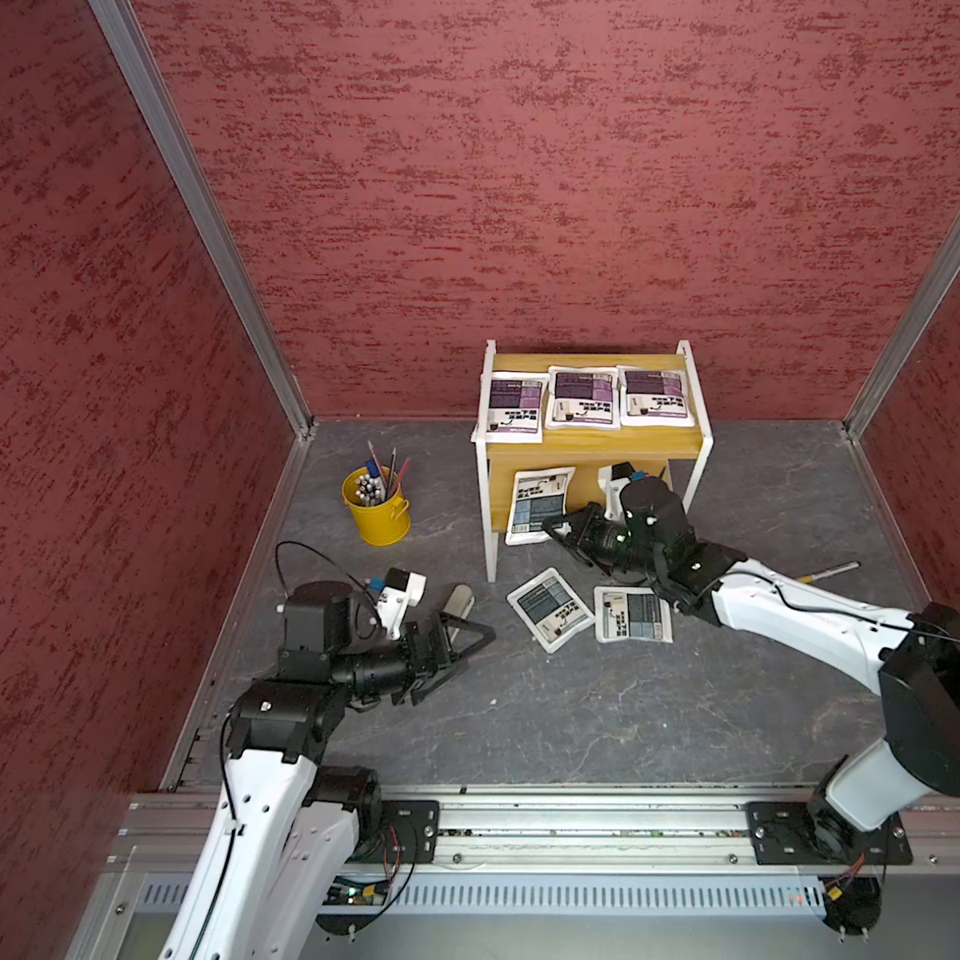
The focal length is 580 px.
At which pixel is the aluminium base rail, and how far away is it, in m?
(481, 834), 0.766 m
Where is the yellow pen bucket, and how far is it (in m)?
(388, 522), 0.997 m
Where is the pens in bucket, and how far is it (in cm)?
(370, 487), 90.3 cm
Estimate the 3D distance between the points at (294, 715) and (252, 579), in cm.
61.7
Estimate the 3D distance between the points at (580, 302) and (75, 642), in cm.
87.6
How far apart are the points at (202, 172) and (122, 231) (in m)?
0.186
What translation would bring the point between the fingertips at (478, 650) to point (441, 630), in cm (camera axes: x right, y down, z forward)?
-3.0, -4.4, -7.7
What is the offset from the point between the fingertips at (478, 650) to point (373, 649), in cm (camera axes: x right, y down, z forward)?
-10.4, -2.3, -7.5
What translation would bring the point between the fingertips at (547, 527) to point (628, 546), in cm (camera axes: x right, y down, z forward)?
10.1, 1.4, -10.8
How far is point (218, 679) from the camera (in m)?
0.919
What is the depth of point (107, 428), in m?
0.730
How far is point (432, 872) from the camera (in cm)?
73.7
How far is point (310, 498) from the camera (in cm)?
112.1
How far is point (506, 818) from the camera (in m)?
0.771
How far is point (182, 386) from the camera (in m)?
0.879
